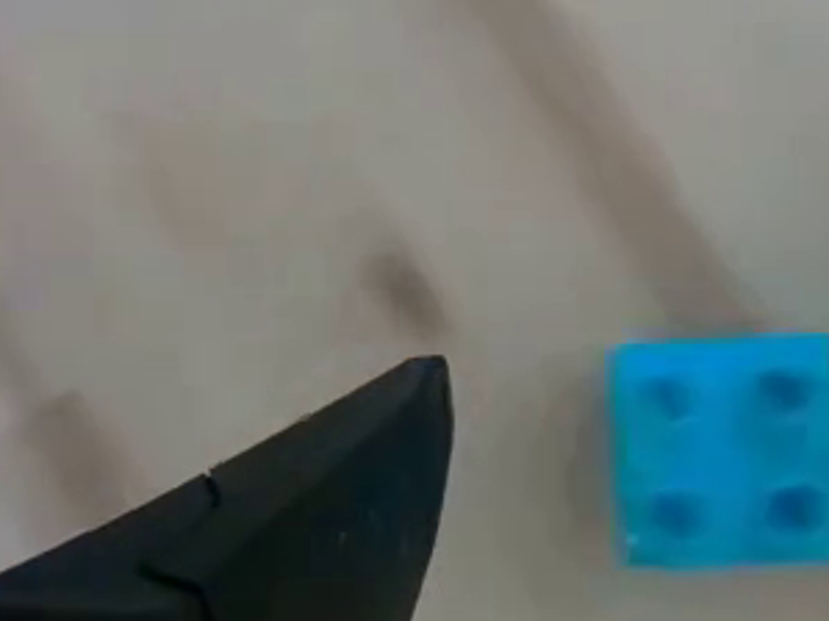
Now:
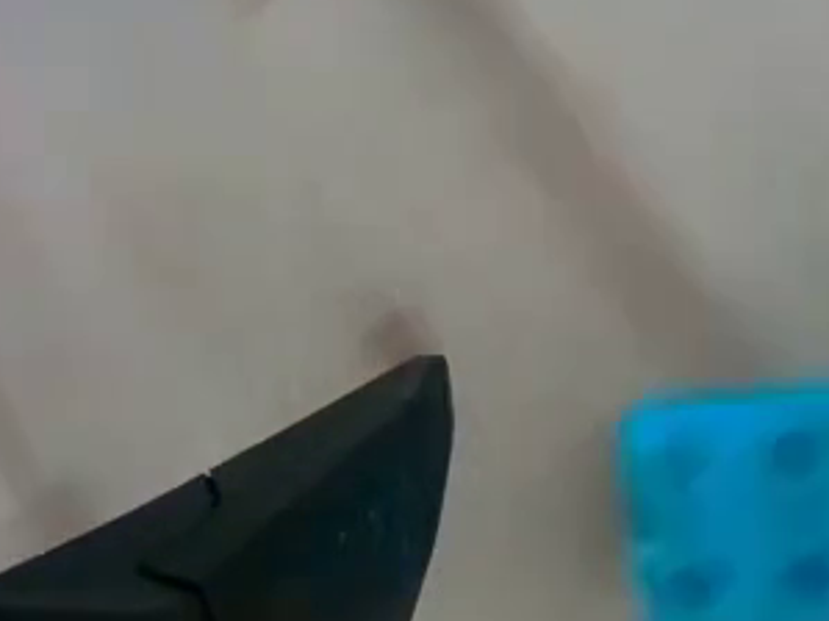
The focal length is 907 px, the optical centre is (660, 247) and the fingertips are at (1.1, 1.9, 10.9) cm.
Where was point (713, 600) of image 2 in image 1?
[694, 538]
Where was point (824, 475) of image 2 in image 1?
[805, 415]
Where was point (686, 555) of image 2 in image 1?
[672, 490]
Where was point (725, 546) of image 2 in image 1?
[707, 483]
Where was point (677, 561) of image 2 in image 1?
[664, 495]
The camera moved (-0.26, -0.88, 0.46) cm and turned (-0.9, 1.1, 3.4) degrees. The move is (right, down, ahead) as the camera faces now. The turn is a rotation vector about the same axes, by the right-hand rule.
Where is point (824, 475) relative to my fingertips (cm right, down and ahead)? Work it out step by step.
Match in image 1: (805, 415)
Lens distortion: small
Without the rotation = (805, 415) rotated by (0.9, -1.1, -3.4) degrees = (796, 392)
Parallax in y = 392 - 475 = -83 px
Pixels from centre = 392 - 247 = 145 px
Depth = (focal length * move down - pixels from centre * move ahead) / parallax = (907 * (-0.88) - 145 * 0.46) / (-83) = (-798.16 - 66.7) / (-83) = -864.86 / (-83) = 10.4 cm
Right of the camera = (x - centre x) * depth / focal length = (824 - 660) * 10.4 / 907 = 1.9 cm
Down from the camera = (y - centre y) * depth / focal length = (475 - 247) * 10.4 / 907 = 2.6 cm
From the fingertips = (right, down, depth) - fingertips = (1.9, 2.6, 10.4) - (1.1, 1.9, 10.9) = (0.8, 0.7, -0.5) cm
Between the fingers? yes
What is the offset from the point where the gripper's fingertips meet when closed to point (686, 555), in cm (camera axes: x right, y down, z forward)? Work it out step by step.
Match in image 1: (672, 490)
Lens distortion: small
Without the rotation = (672, 490) rotated by (0.9, -1.1, -3.4) degrees = (668, 474)
Parallax in y = 474 - 555 = -81 px
Pixels from centre = 474 - 247 = 227 px
Depth = (focal length * move down - pixels from centre * move ahead) / parallax = (907 * (-0.88) - 227 * 0.46) / (-81) = (-798.16 - 104.42) / (-81) = -902.58 / (-81) = 11.1 cm
Right of the camera = (x - centre x) * depth / focal length = (686 - 660) * 11.1 / 907 = 0.3 cm
Down from the camera = (y - centre y) * depth / focal length = (555 - 247) * 11.1 / 907 = 3.8 cm
From the fingertips = (right, down, depth) - fingertips = (0.3, 3.8, 11.1) - (1.1, 1.9, 10.9) = (-0.8, 1.9, 0.2) cm
Between the fingers? no
